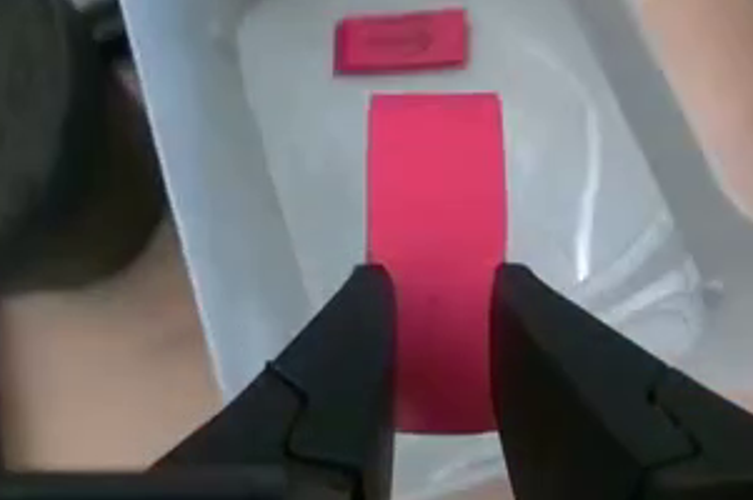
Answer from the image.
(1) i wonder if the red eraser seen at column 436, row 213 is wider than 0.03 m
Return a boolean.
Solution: false
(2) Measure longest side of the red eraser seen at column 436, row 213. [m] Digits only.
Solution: 0.046
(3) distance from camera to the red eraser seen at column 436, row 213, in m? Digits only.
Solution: 0.109
